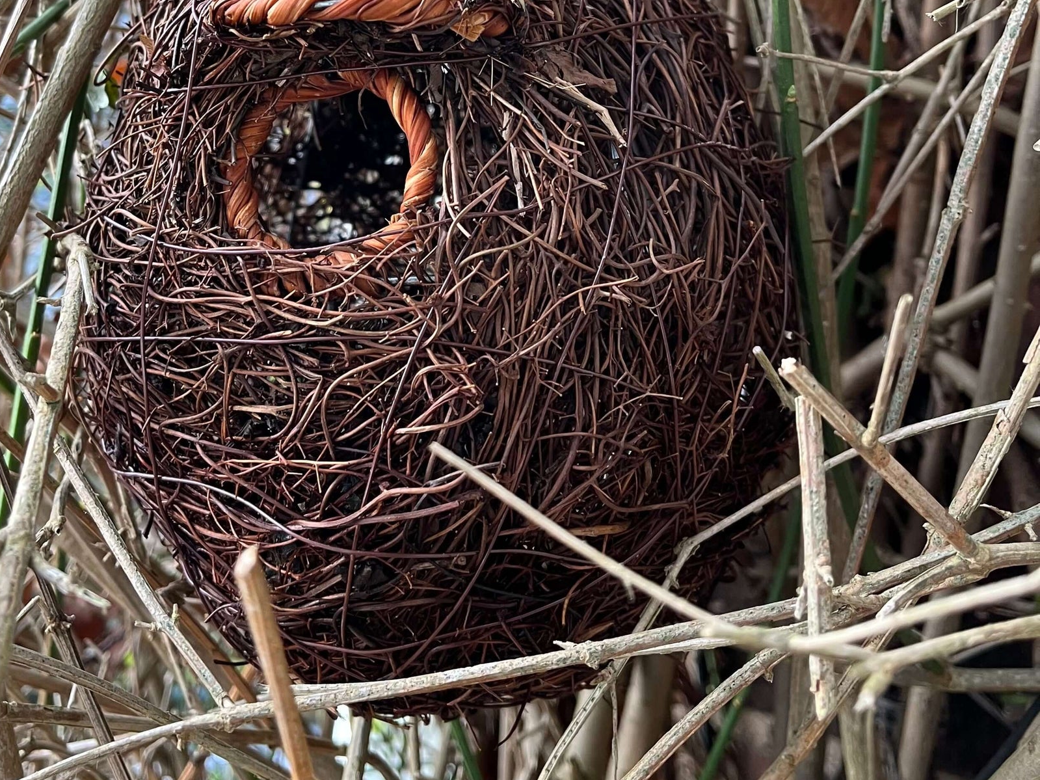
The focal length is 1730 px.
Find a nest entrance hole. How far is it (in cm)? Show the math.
Pixel: (332, 170)
Edge pixels: (273, 235), (388, 107)
Span in pixels = sqrt((388 - 273)^2 + (235 - 107)^2) = 172 px
Physical span: about 3.6 cm
Distance from the camera = focal length * physical span / span in pixels = 1730 * 3.6 / 172 = 36.2 cm
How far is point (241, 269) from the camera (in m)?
0.271
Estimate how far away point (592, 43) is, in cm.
27.9
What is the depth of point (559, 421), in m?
0.263
